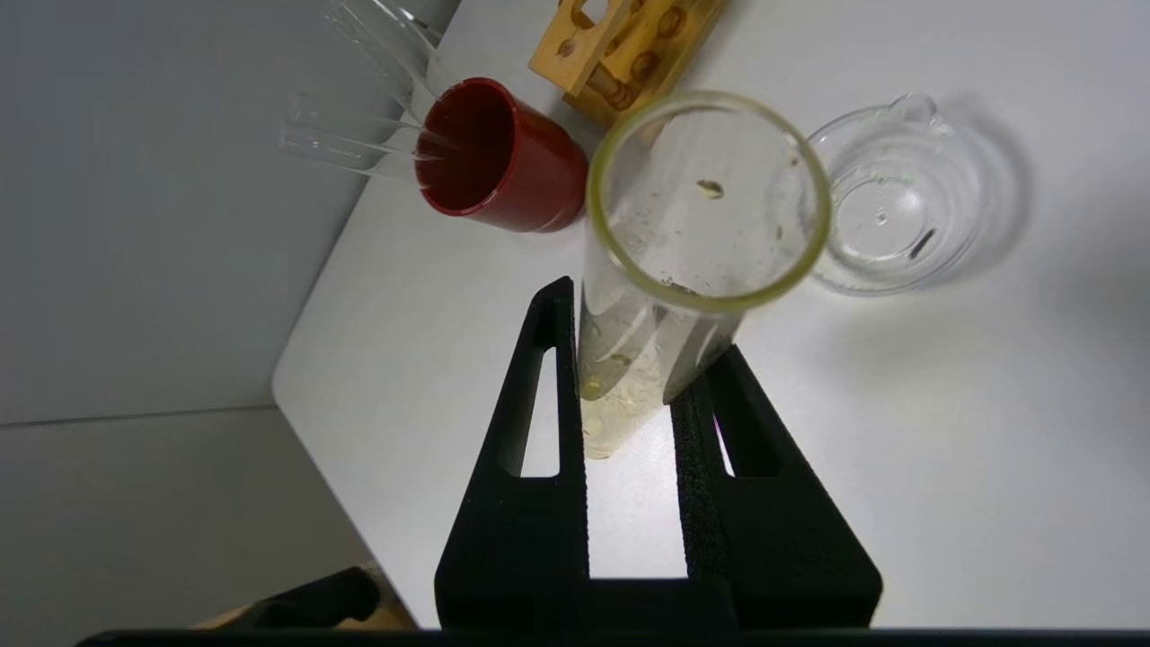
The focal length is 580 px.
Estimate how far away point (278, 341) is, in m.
0.57
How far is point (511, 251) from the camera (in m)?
0.43
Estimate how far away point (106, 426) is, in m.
0.50
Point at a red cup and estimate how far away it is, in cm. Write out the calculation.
Pixel: (505, 194)
Edges: (488, 223), (517, 99)
Size in pixels = √((517 - 488)² + (223 - 99)²) = 127 px
Real size ≈ 7.2 cm
Depth = focal length · real size / size in pixels = 580 · 7.2 / 127 = 32.9 cm
